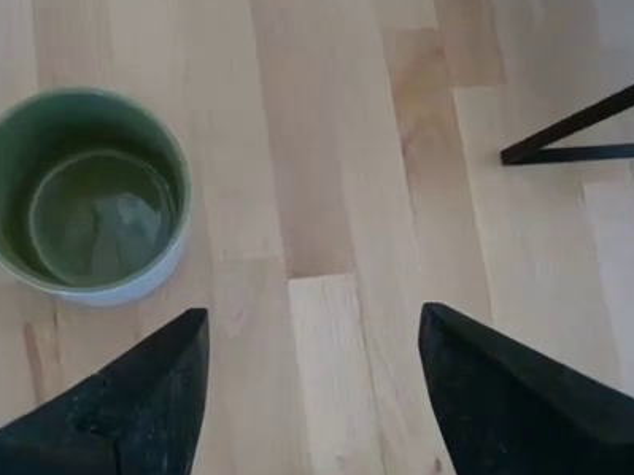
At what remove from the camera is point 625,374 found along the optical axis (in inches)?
15.43

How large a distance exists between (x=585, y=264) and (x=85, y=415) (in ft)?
1.328

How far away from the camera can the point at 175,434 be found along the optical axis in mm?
76

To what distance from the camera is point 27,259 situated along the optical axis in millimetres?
249

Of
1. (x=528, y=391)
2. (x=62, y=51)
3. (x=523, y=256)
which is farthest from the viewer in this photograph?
(x=523, y=256)

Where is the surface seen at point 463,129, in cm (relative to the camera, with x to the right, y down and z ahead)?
(10.4, -7.8, 38.7)

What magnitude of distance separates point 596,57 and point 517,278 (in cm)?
19.5

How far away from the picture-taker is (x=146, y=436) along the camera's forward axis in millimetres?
63

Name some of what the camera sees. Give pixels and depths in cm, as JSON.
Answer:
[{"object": "olive-green mug", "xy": [78, 194], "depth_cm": 29.6}]

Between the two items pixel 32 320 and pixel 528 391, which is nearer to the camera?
pixel 528 391

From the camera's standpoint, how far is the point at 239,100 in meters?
0.342

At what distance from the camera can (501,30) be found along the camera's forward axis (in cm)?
41.0

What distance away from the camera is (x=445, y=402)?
0.096 meters

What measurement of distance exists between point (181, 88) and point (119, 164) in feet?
0.224

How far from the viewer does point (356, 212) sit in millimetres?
353

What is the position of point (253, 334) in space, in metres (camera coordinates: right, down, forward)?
(-0.040, 0.060, 0.321)

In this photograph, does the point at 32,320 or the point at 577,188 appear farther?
the point at 577,188

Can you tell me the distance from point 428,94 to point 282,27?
4.51 inches
